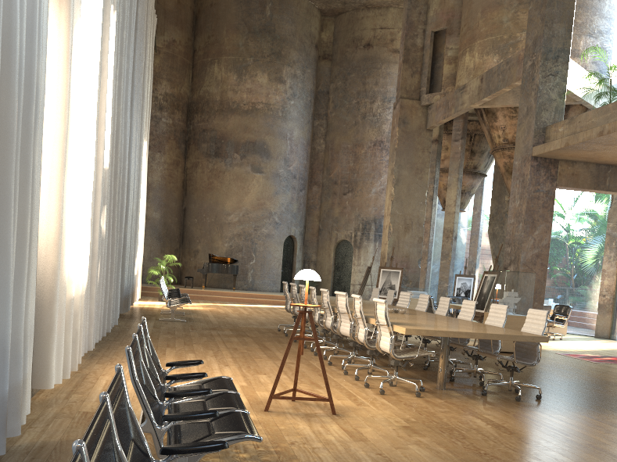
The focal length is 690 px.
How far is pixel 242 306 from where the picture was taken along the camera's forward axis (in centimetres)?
2172

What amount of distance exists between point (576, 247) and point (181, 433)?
3722cm

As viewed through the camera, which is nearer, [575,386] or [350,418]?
[350,418]

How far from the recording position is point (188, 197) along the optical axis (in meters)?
27.4

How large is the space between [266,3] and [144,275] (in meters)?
11.1

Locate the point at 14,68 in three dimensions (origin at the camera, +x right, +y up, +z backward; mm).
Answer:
(-1603, 876, -3872)

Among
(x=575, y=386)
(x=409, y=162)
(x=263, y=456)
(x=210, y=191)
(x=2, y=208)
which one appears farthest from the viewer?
(x=210, y=191)

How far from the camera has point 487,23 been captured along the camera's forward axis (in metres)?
18.2

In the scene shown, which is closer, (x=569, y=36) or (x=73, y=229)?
(x=73, y=229)

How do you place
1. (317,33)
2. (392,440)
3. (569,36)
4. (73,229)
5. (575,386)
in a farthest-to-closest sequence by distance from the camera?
(317,33), (569,36), (575,386), (73,229), (392,440)

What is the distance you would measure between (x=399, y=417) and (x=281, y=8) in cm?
2321

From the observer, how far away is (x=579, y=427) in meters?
6.27

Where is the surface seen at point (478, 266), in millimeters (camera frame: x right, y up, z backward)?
(6190, -1302, -25283)

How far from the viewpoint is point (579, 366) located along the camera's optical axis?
11553 mm

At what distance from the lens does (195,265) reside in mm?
26746

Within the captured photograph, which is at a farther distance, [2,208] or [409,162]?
[409,162]

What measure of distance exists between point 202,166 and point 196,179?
56cm

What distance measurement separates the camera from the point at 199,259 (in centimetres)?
2663

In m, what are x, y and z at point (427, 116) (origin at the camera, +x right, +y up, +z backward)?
(3.50, 3.33, -21.03)

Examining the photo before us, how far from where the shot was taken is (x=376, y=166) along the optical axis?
2756cm

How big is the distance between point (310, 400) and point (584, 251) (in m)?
36.1

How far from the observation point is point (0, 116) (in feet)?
12.5

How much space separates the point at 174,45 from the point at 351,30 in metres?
6.95
